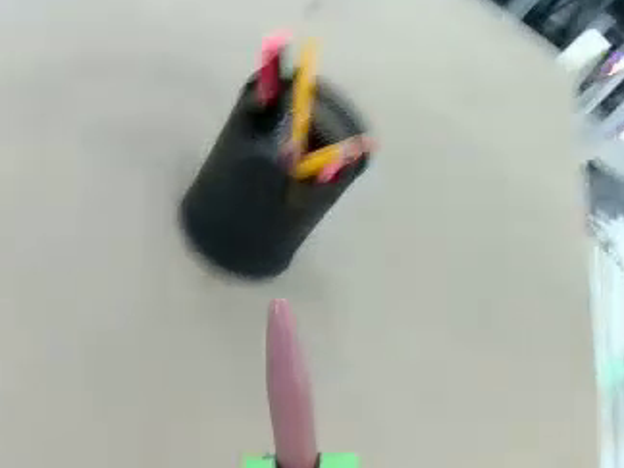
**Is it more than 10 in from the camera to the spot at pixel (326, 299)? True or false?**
true

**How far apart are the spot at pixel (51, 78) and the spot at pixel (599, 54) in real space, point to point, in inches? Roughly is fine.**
38 in

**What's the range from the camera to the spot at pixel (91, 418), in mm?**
338 mm

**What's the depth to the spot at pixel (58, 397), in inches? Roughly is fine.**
13 in

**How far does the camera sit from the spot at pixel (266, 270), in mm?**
433 mm

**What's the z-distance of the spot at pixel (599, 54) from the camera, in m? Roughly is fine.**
1.11 m

